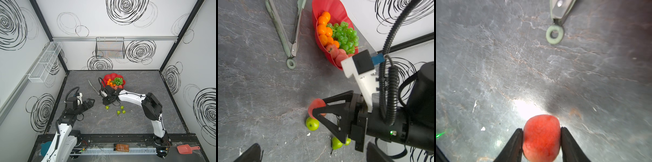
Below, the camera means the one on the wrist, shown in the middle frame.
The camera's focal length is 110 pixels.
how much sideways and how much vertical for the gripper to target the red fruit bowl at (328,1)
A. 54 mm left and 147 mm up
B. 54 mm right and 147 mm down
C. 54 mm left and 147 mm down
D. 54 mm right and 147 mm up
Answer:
D. 54 mm right and 147 mm up
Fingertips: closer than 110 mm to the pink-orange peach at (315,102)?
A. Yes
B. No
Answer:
B. No
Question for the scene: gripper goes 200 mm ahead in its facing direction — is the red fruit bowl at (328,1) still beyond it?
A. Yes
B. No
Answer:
A. Yes
